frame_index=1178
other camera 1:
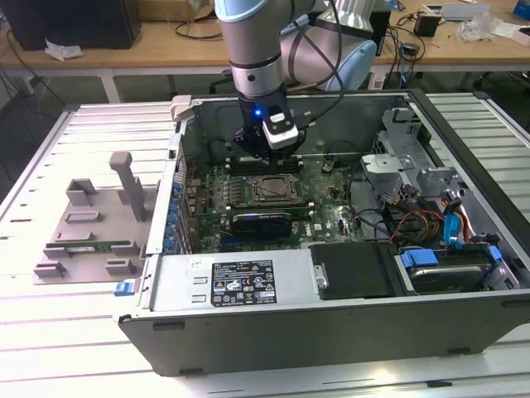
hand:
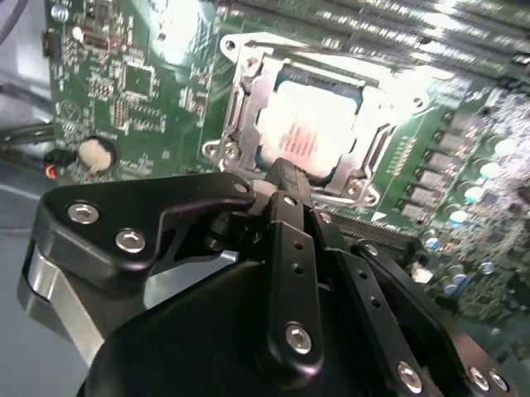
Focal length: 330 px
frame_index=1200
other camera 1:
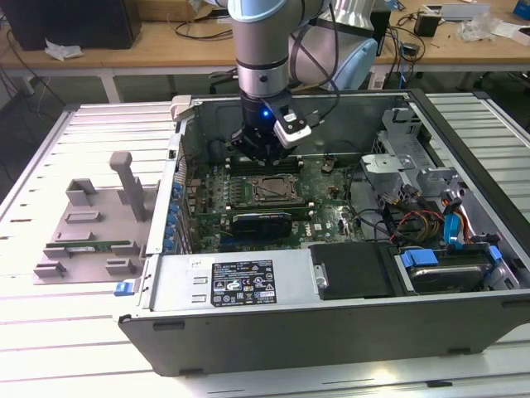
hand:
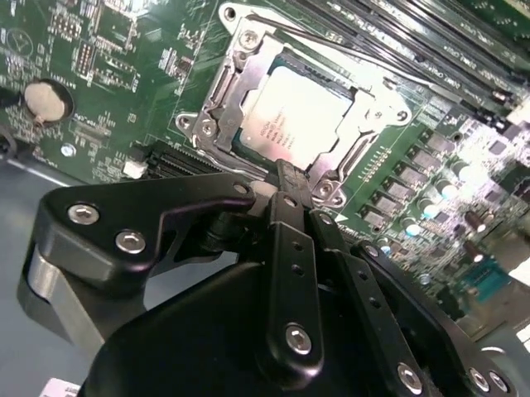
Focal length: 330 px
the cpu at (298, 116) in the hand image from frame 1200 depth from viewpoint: 15.9cm
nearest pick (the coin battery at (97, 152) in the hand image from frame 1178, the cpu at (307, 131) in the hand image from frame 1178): the cpu
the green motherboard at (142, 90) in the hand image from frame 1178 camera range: 17.8cm
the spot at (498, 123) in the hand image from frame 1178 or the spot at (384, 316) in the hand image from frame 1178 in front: the spot at (384, 316) in the hand image from frame 1178
